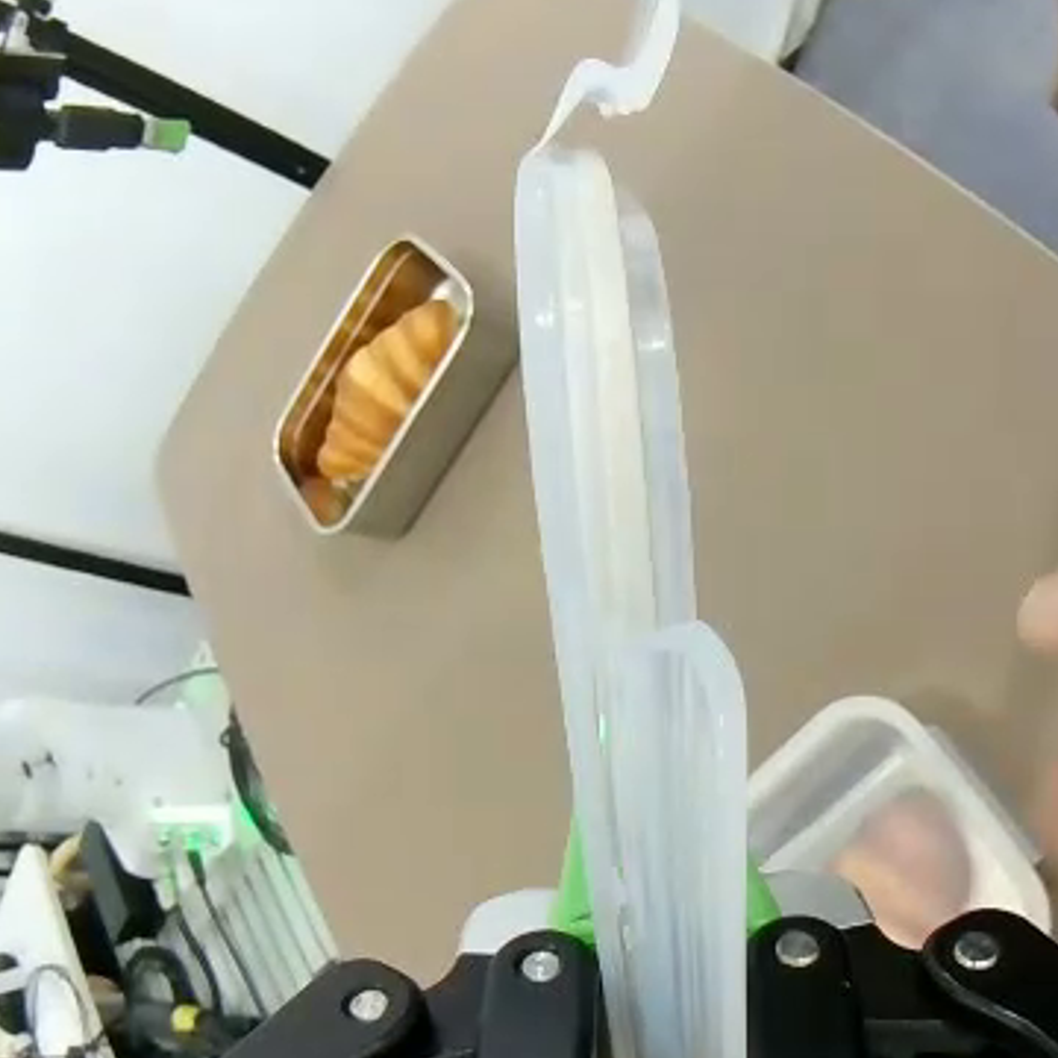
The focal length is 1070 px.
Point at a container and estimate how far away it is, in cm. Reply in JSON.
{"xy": [409, 271], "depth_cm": 68.0}
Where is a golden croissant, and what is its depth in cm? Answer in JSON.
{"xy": [383, 380], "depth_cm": 66.5}
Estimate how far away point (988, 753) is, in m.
0.44
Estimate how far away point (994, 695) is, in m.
0.45
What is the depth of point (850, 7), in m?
1.63
